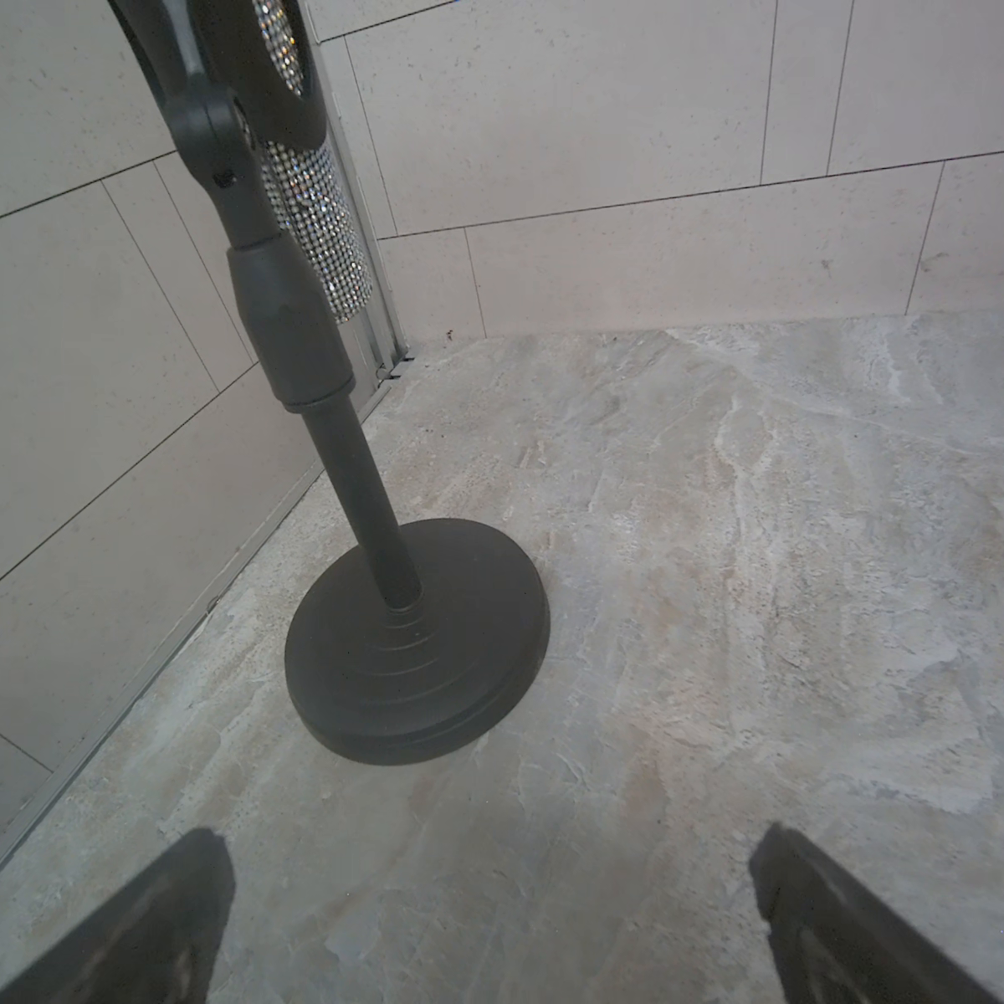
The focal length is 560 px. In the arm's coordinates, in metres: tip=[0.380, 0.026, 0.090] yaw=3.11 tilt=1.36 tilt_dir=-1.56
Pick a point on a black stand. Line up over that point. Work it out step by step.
Black stand: at (415, 642)
Spot straight below the gripper: (561, 990)
Gap right in the image ≈ -0.045 m
Gap up in the image ≈ 0.101 m
Image right, in the arm's axes = (cos(yaw), sin(yaw)) = (cos(3.11), sin(3.11)) = (-1.000, 0.032)
Image up, in the arm's axes = (-sin(yaw), cos(yaw)) = (-0.032, -1.000)
Move = gap right * image right + gap up * image up = -0.045 * (-1.000, 0.032) + 0.101 * (-0.032, -1.000) = (0.042, -0.102) m
New position = tip + move = (0.380, 0.026) + (0.042, -0.102) = (0.422, -0.076) m
Distance to move = sqrt(0.042^2 + (-0.102)^2) = 0.110 m
Lined up before moving (within 0.02 m)? 0.110 >= 0.02, so no
